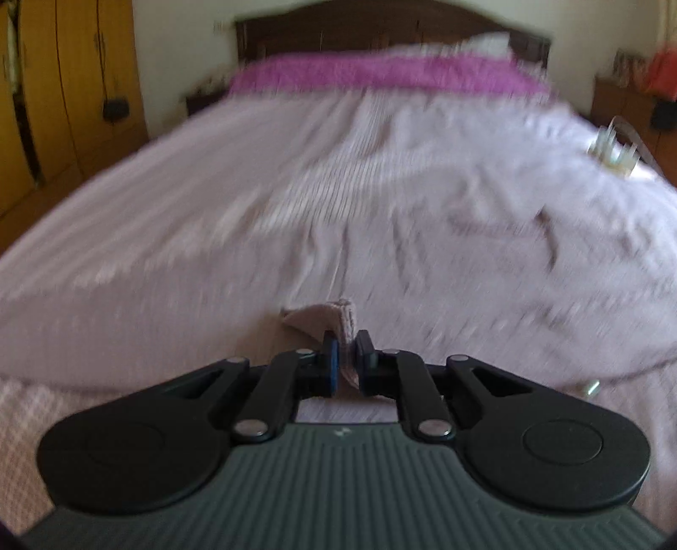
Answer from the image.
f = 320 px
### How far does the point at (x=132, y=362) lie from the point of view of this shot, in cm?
Around 18.0 cm.

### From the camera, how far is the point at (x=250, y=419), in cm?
The point at (x=250, y=419) sits about 6.2 cm away.

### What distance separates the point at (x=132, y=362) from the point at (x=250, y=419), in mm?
Roughly 180 mm.

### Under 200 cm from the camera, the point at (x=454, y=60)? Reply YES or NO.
YES.

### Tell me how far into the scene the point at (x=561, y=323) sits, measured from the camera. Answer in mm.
Maybe 200 mm.

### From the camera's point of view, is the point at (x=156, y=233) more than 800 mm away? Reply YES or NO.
NO.

